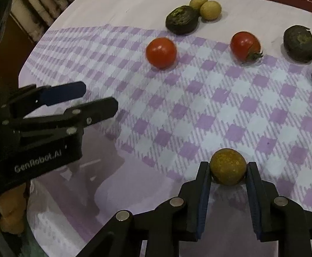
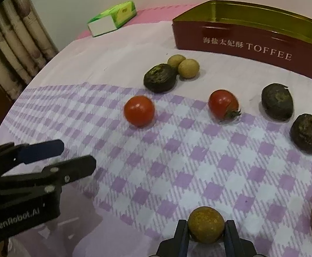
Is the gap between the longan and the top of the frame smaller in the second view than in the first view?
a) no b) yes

a) no

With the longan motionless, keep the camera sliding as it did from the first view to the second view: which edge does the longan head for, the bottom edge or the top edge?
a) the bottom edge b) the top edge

a) the bottom edge

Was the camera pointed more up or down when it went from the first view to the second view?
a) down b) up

b) up

